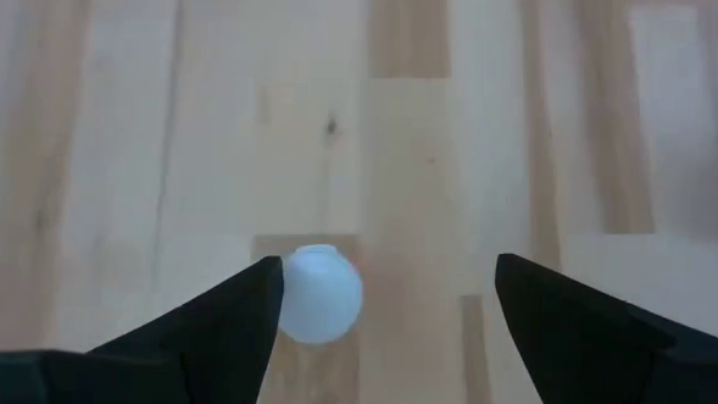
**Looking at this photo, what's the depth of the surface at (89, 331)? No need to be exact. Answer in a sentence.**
I'd say 17 cm.

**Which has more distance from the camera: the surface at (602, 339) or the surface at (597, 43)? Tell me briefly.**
The surface at (597, 43), I'd say.

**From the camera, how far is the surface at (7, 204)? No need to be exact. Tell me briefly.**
17 cm or so.

